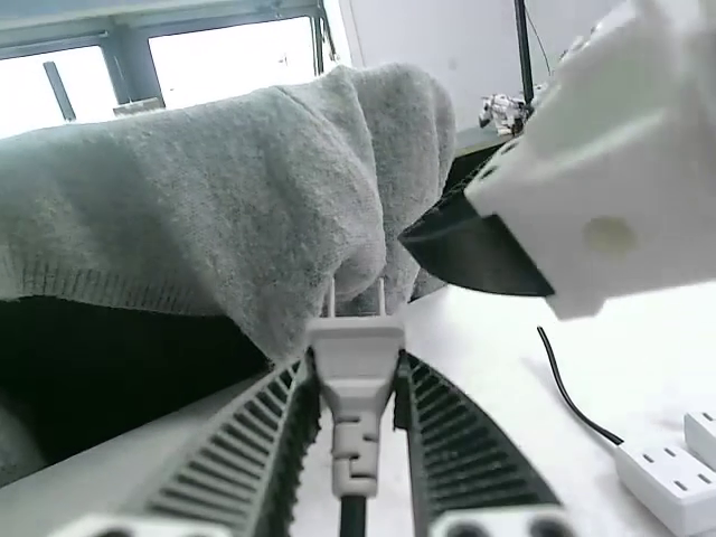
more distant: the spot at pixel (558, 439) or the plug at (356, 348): spot at pixel (558, 439)
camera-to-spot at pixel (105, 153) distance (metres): 0.328
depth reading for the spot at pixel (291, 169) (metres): 0.335
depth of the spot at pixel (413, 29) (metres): 2.206
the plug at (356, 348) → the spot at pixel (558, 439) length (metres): 0.205
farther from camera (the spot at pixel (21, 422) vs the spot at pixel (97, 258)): spot at pixel (21, 422)
